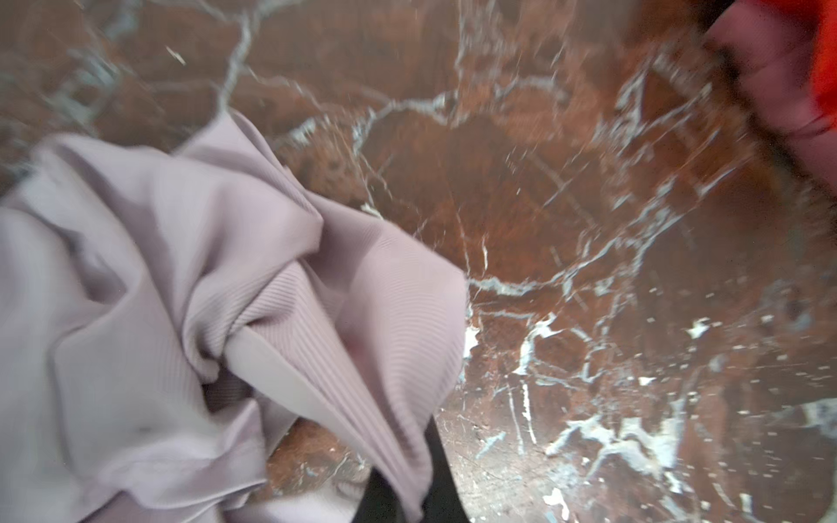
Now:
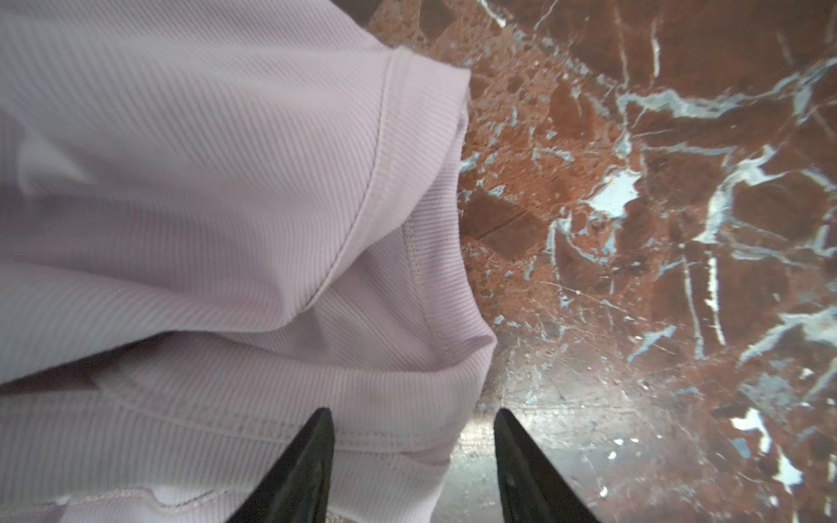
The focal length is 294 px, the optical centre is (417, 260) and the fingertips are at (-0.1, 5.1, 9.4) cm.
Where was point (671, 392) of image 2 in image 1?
[505, 480]
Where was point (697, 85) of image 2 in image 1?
[510, 275]
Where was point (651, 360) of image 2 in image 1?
[491, 457]
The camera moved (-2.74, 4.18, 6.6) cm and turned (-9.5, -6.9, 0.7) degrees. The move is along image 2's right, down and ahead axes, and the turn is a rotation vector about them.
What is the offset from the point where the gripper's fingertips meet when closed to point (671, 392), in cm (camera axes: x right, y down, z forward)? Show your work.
In image 1: (505, 480)
Lens distortion: small
With the camera's turn undone = (505, 480) rotated by (9.5, 6.9, -0.7) degrees = (536, 418)
Parallax in x = 536 - 671 = -135 px
Pixels from centre = 536 - 417 = 119 px
Depth = (focal length · move right - pixels from centre · move ahead) / parallax = (294 · (-2.74) - 119 · 6.6) / (-135) = (-805.56 - 785.4) / (-135) = -1590.96 / (-135) = 11.8 cm
Right of the camera ≈ 10.3 cm
Down from the camera ≈ 5.0 cm
From the fingertips = (right, down, depth) - fingertips = (10.3, 5.0, 11.8) - (-0.1, 5.1, 9.4) = (10.4, -0.1, 2.4) cm
Would the fingertips close on that exact spot? no
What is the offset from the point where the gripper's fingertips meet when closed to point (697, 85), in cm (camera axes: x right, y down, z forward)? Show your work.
In image 1: (510, 275)
Lens distortion: small
With the camera's turn undone = (510, 275) rotated by (9.5, 6.9, -0.7) degrees = (551, 224)
Parallax in x = 551 - 697 = -146 px
Pixels from centre = 551 - 417 = 134 px
Depth = (focal length · move right - pixels from centre · move ahead) / parallax = (294 · (-2.74) - 134 · 6.6) / (-146) = (-805.56 - 884.4) / (-146) = -1689.96 / (-146) = 11.6 cm
Right of the camera ≈ 11.1 cm
Down from the camera ≈ -6.5 cm
From the fingertips = (right, down, depth) - fingertips = (11.1, -6.5, 11.6) - (-0.1, 5.1, 9.4) = (11.2, -11.6, 2.2) cm
Would the fingertips close on that exact spot? no
